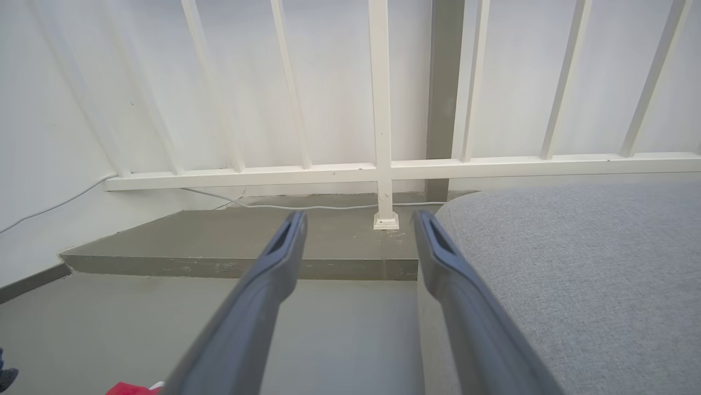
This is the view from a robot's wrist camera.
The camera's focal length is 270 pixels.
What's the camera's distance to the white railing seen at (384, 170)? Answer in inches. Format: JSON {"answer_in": 26.5}
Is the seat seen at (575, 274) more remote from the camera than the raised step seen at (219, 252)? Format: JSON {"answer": false}
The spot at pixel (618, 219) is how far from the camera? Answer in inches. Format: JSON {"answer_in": 10.8}
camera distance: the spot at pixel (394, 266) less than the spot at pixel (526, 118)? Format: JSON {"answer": true}
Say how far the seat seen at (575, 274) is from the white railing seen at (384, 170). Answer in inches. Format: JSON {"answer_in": 18.8}
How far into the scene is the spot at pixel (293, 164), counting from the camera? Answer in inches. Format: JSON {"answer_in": 38.2}
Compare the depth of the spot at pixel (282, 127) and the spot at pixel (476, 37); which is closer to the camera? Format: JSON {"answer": "spot at pixel (476, 37)"}
